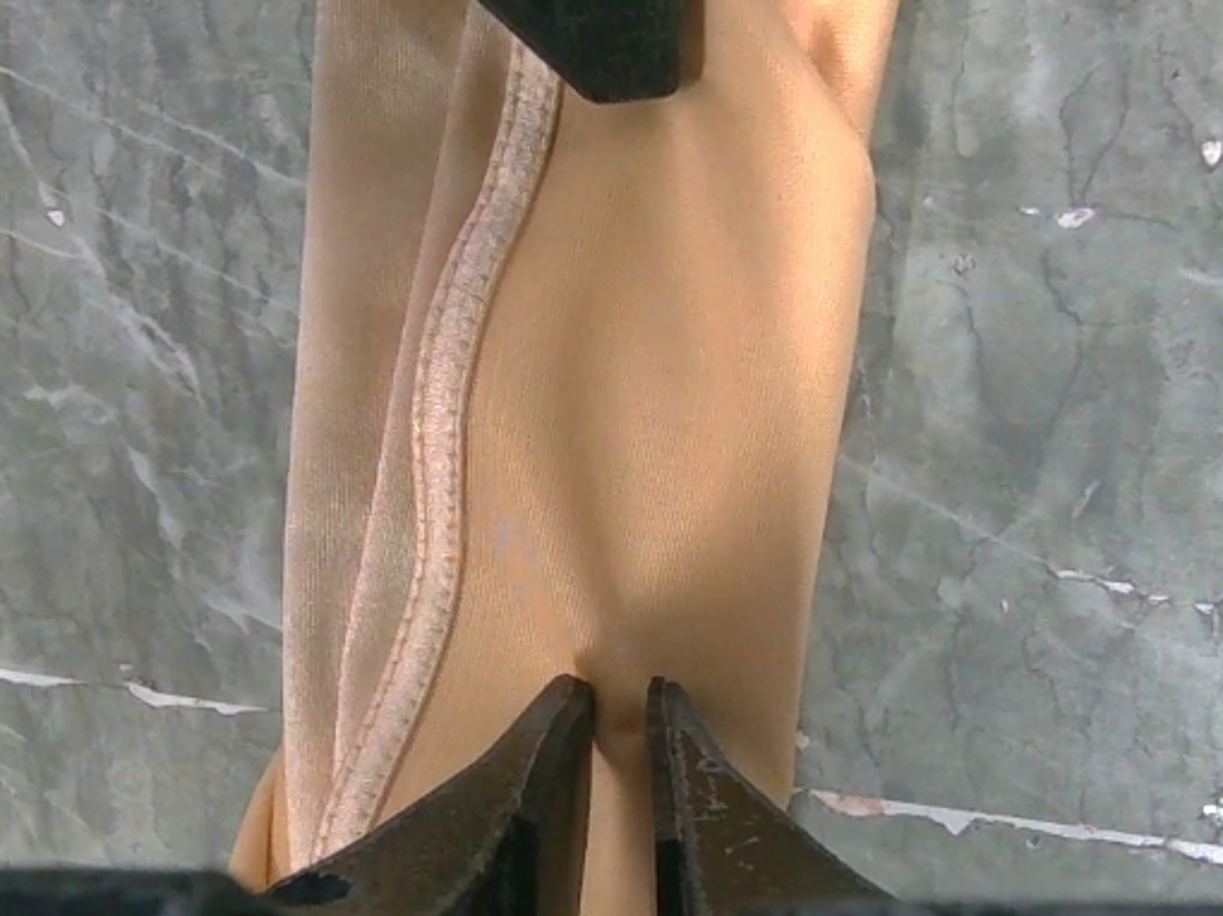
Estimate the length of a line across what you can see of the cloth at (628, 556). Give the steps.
Physical span ≈ 8.4 cm
Edge pixels: (289, 522), (812, 575)
Span in the image = √((812 - 289)² + (575 - 522)²) = 526 px
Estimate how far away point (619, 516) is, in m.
0.149
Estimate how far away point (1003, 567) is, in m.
0.144
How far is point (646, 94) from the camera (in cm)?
13.3
